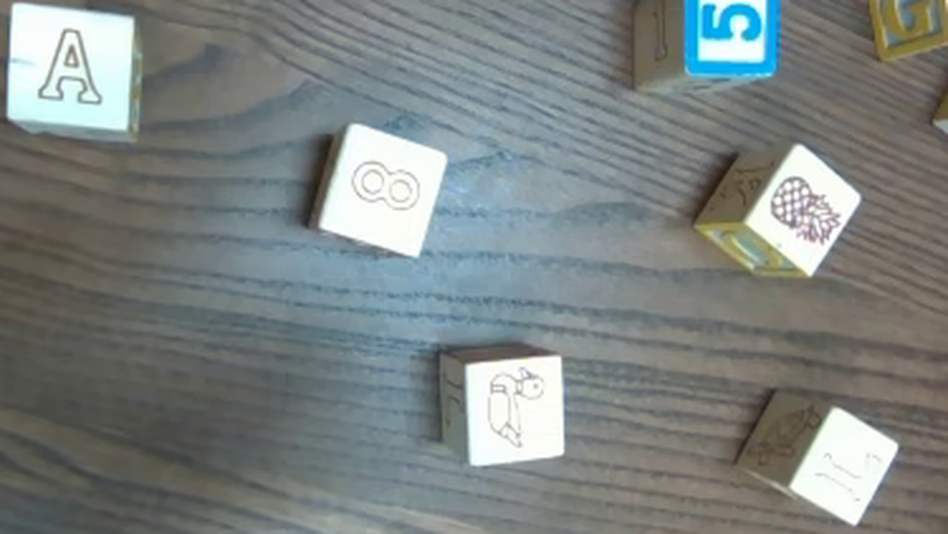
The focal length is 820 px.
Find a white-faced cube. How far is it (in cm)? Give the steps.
Position in the image: (77, 56)
Opposite edges: (8, 67), (139, 78)
Size in pixels = √((139 − 8)² + (78 − 67)²) = 131 px
Actual size ≈ 3.2 cm
Depth = focal length × actual size / size in pixels = 820 × 3.2 / 131 = 20.0 cm
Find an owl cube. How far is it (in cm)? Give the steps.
Position in the image: (779, 211)
Opposite edges: (743, 266), (816, 156)
Size in pixels = √((816 − 743)² + (266 − 156)²) = 132 px
Actual size ≈ 4.0 cm
Depth = focal length × actual size / size in pixels = 820 × 4.0 / 132 = 24.8 cm
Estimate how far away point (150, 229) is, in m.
0.245
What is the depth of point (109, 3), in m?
0.237
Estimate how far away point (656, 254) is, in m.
0.276
